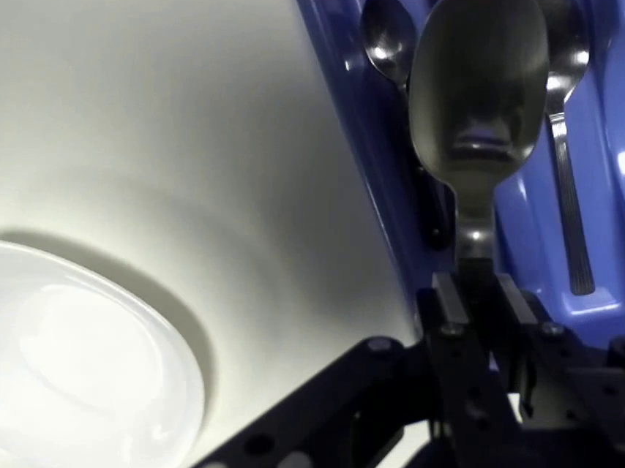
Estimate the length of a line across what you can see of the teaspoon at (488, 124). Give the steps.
Real span ~ 4.2 cm
Endpoints: (408, 116), (538, 129)
Span in pixels = sqrt((538 - 408)**2 + (129 - 116)**2) = 131 px
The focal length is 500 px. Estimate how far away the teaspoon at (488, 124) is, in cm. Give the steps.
Distance = focal length * real span / span in pixels = 500 * 4.2 / 131 = 16.0 cm
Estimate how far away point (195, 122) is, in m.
0.308
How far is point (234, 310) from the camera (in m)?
0.364
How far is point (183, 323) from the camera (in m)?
0.374
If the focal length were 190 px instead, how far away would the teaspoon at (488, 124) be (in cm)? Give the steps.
Distance = focal length * real span / span in pixels = 190 * 4.2 / 131 = 6.1 cm
